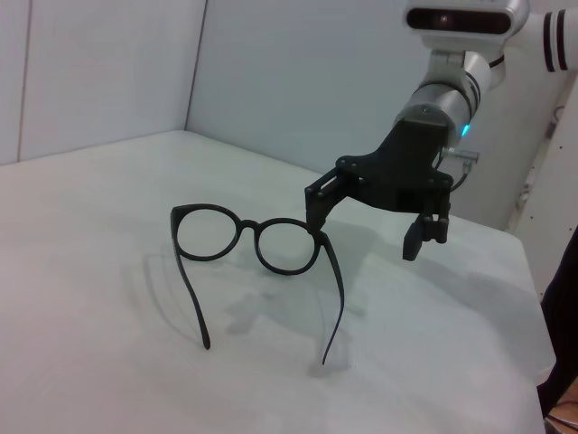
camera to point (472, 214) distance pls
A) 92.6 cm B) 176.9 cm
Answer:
A) 92.6 cm
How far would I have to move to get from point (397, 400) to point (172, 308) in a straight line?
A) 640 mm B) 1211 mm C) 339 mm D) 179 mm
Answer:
D) 179 mm
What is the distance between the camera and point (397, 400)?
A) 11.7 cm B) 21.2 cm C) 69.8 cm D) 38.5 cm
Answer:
D) 38.5 cm
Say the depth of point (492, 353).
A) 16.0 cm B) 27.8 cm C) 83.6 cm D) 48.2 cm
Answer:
D) 48.2 cm
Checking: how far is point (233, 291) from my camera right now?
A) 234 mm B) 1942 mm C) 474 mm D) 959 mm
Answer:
C) 474 mm
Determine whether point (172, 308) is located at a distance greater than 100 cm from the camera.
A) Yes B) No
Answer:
B) No
